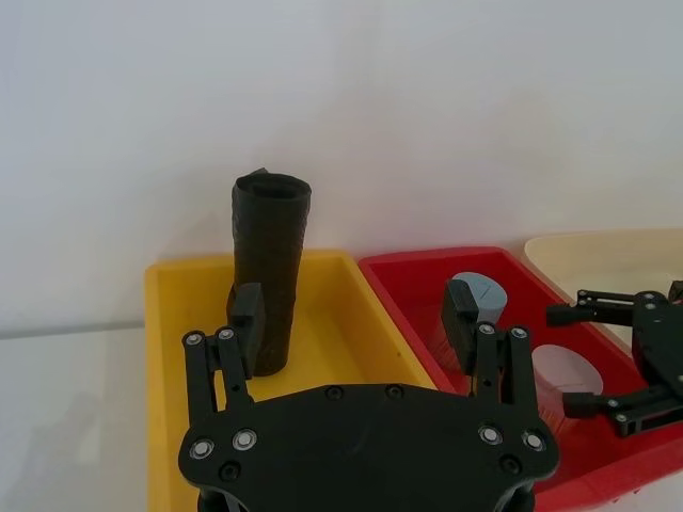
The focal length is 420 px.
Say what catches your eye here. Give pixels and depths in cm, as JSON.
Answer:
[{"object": "roll", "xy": [270, 268], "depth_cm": 30.0}]

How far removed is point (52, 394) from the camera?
0.326 meters

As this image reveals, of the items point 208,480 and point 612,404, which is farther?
point 612,404

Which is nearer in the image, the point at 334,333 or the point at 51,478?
the point at 51,478

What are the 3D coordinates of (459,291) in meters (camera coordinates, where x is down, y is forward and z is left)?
(0.014, 0.170, -0.048)

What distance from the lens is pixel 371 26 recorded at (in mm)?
308

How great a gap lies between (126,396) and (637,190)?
601mm

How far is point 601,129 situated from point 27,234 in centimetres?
54.6

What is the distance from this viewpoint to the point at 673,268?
25.37 inches

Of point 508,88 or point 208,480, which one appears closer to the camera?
point 208,480

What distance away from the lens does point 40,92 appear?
0.909 ft

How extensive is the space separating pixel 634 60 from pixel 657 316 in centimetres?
26.8

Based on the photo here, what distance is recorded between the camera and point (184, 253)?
0.384m

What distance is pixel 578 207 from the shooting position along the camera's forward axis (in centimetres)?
49.7

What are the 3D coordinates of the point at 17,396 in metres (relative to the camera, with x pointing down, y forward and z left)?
(0.107, 0.320, 0.248)

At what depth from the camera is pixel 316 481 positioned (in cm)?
9.6

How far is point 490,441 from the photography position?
105mm

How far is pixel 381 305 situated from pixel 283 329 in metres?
0.087
